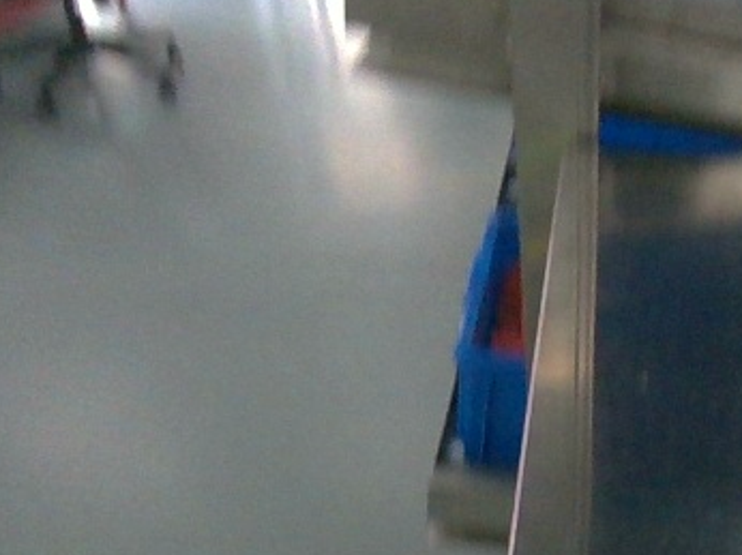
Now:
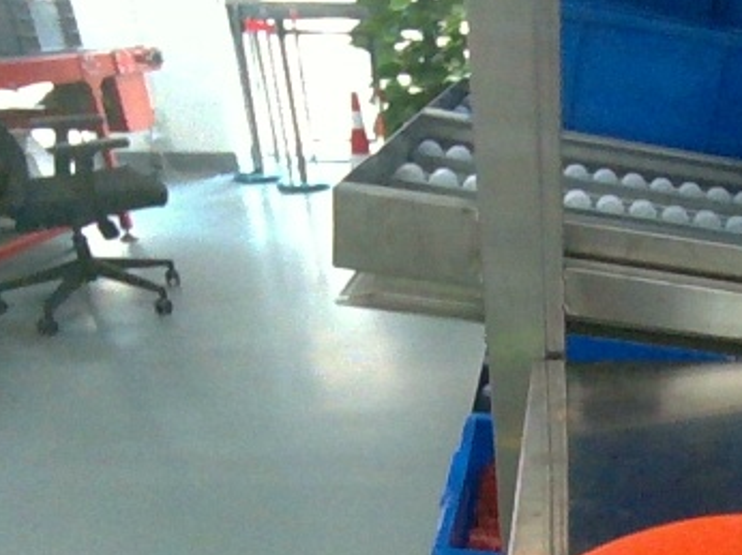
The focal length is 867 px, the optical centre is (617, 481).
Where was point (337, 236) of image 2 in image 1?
out of view
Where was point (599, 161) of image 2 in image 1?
out of view
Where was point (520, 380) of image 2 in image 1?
[544, 170]
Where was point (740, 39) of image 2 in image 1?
out of view
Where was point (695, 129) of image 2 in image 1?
out of view
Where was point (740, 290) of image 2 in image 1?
out of view
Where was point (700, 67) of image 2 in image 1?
out of view
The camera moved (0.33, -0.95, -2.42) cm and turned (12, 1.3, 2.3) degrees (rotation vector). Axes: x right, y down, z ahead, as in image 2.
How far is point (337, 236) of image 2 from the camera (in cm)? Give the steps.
In image 1: out of view, so can't triangulate
Depth by eye ≈ 70.9 cm
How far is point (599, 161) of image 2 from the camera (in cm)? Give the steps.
In image 1: out of view, so can't triangulate
Depth by eye ≈ 112.3 cm
